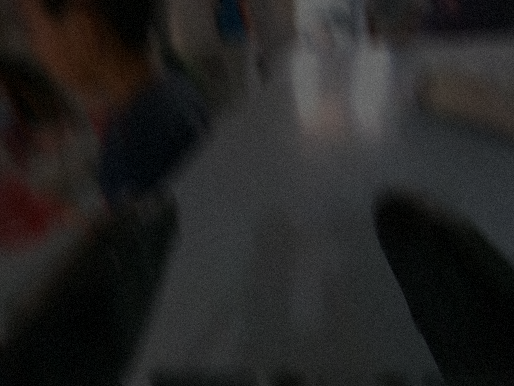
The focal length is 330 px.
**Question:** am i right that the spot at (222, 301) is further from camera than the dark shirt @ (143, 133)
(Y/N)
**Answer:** N

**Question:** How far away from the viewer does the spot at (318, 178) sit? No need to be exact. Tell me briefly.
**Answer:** Looks like 240 mm.

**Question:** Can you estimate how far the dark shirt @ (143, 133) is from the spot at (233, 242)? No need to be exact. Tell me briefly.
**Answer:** About 332 mm, straight-line.

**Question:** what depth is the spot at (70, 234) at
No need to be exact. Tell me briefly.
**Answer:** I'd estimate 644 mm.

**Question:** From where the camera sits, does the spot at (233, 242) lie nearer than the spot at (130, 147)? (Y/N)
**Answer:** Y

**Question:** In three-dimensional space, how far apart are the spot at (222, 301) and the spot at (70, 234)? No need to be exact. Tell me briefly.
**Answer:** 605 mm or so.

